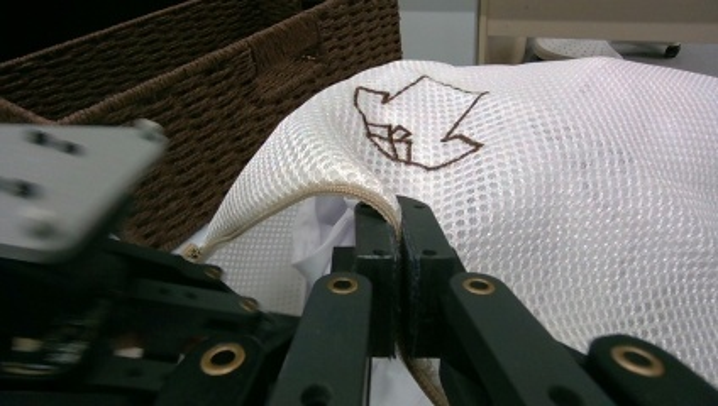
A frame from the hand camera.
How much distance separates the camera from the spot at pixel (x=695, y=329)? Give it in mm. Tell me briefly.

Close to 132 mm.

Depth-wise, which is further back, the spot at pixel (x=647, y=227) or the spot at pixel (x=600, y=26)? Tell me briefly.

The spot at pixel (x=600, y=26) is the more distant one.

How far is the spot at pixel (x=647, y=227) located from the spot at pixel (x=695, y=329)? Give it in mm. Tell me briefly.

They're about 39 mm apart.

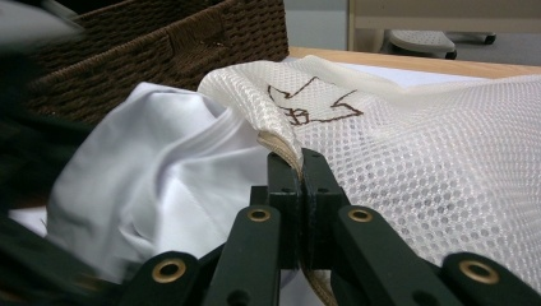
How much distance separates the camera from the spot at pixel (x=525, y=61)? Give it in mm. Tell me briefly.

Close to 1414 mm.

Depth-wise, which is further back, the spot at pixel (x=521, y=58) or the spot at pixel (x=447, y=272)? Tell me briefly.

The spot at pixel (x=521, y=58) is the more distant one.

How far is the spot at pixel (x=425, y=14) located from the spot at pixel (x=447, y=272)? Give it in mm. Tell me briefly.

They're about 1460 mm apart.

